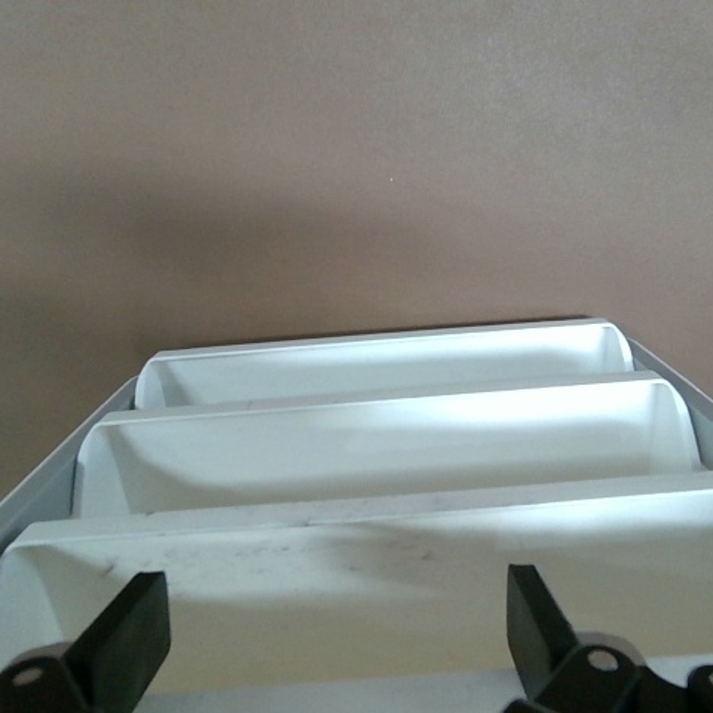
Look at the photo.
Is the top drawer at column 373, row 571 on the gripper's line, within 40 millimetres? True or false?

true

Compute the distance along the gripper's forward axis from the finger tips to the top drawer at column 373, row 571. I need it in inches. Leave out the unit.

1.3

